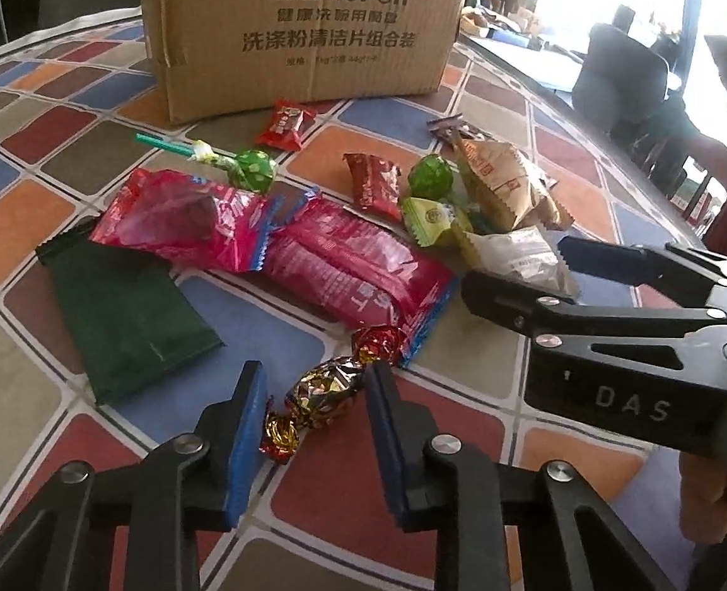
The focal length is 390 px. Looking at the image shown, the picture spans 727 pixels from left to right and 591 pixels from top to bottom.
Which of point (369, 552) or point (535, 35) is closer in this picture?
point (369, 552)

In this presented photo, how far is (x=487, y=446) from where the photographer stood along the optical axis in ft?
0.429

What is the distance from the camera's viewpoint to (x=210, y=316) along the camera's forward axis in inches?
5.65

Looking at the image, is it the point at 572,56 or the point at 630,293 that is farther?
the point at 572,56

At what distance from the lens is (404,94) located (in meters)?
0.293

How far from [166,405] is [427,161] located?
16.9 centimetres

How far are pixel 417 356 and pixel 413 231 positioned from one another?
0.187ft

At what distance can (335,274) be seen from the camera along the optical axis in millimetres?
148

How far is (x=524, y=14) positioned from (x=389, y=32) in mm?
2737

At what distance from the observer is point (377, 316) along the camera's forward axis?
0.145m

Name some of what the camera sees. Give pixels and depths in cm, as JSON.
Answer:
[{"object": "foil-wrapped candy", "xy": [327, 391], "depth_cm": 11.6}, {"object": "dark green pouch", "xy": [132, 318], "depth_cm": 12.6}]

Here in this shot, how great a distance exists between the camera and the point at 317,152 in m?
0.221

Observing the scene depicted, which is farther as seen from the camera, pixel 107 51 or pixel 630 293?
pixel 107 51

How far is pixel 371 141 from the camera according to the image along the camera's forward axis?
24.0 cm

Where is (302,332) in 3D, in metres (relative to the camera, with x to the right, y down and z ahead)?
(-0.023, 0.014, 0.148)

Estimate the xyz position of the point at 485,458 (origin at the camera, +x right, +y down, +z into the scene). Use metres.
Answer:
(0.027, 0.035, 0.075)

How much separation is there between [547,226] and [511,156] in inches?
2.04

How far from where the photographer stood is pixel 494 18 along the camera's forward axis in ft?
6.213
